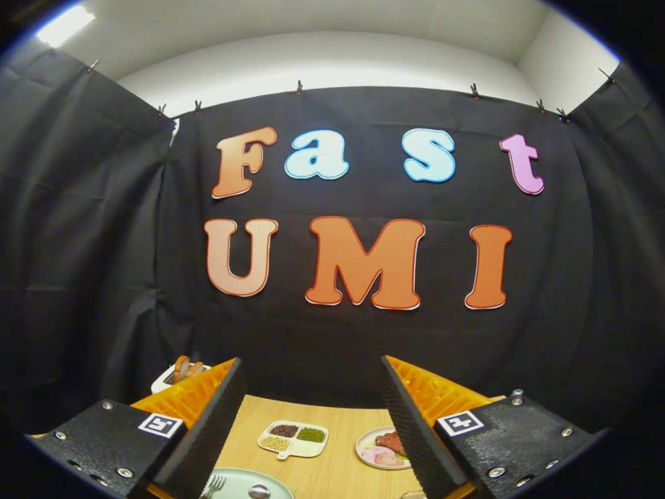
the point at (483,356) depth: 0.761 m.
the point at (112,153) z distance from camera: 0.772 m.
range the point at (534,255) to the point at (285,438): 1.030 m.
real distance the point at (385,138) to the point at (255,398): 1.179 m.
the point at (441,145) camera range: 0.860 m.
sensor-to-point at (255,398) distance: 0.757 m.
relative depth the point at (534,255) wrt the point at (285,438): 0.240 m.
